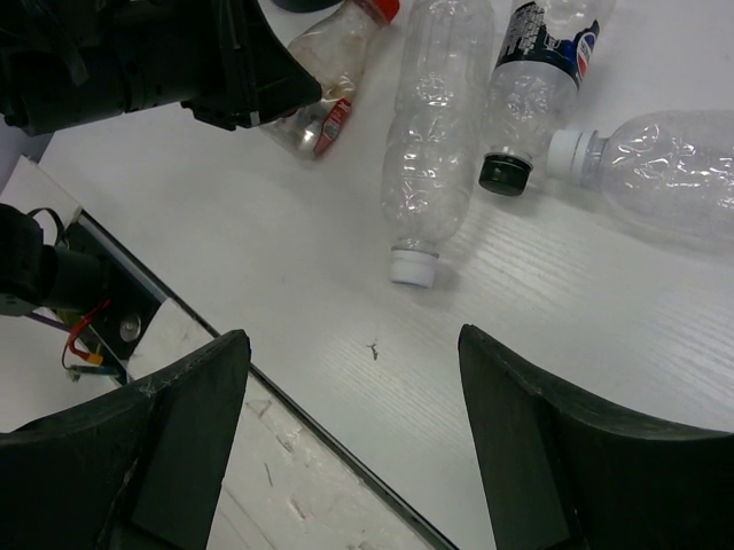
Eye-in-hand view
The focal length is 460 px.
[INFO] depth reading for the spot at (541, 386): 93 millimeters
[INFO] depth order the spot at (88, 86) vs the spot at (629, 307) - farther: the spot at (629, 307)
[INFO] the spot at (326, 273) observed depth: 372 millimeters
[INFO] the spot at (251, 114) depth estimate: 291 millimeters
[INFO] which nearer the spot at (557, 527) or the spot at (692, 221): the spot at (557, 527)
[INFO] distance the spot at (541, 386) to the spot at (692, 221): 204 millimeters
